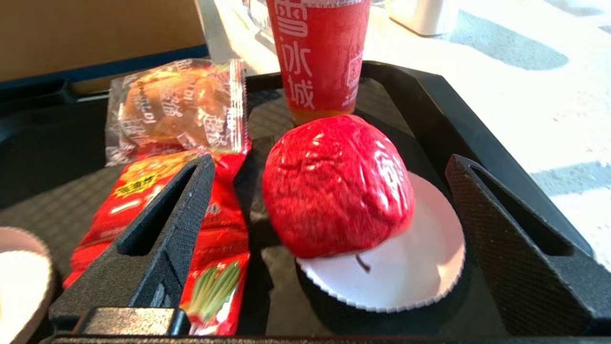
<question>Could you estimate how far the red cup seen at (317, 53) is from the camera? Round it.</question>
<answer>Around 21 centimeters.</answer>
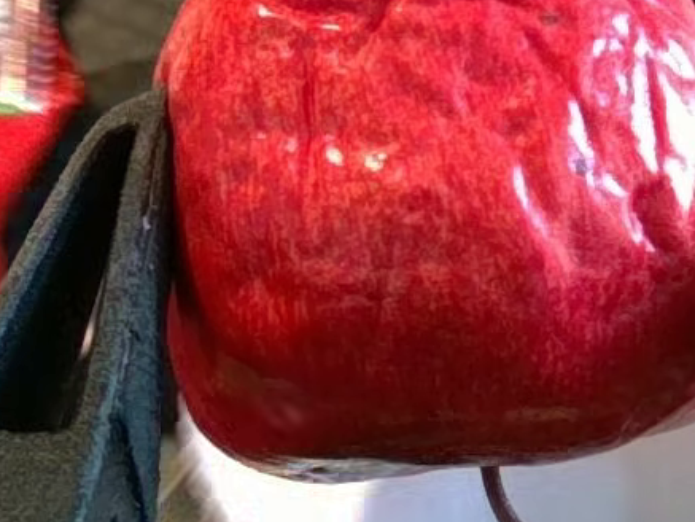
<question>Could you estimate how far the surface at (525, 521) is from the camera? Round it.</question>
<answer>Around 18 centimeters.</answer>
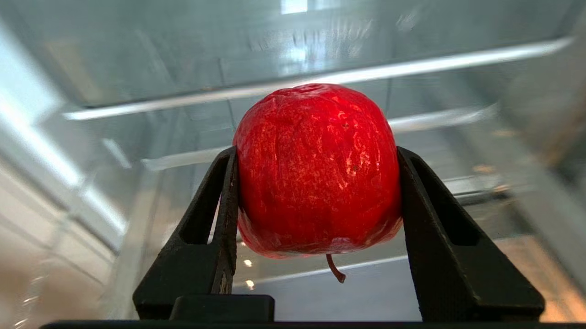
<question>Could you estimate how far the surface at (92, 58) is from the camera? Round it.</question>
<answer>Around 22 centimeters.</answer>
